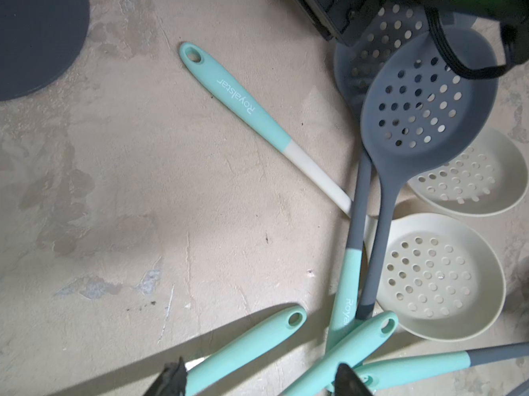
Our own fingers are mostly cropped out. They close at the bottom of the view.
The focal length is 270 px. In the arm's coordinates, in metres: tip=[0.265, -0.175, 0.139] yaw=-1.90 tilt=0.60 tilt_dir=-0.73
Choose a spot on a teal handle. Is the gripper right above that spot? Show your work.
Teal handle: at (206, 69)
Where the gripper would land: (220, 303)
Gap right in the picture ≈ -0.014 m
Gap up in the picture ≈ 0.171 m
Picture right, in the arm's axes = (cos(yaw), sin(yaw)) = (cos(-1.90), sin(-1.90)) = (-0.323, -0.946)
Picture up, in the arm's axes = (-sin(yaw), cos(yaw)) = (0.946, -0.323)
Move = gap right · picture right + gap up · picture up = -0.014 · (-0.323, -0.946) + 0.171 · (0.946, -0.323) = (0.166, -0.042) m
New position = tip + move = (0.265, -0.175) + (0.166, -0.042) = (0.431, -0.217) m
Length of the move = √(0.166² + (-0.042)²) = 0.171 m
Lined up (within 0.02 m)? 0.171 ≥ 0.02, so no
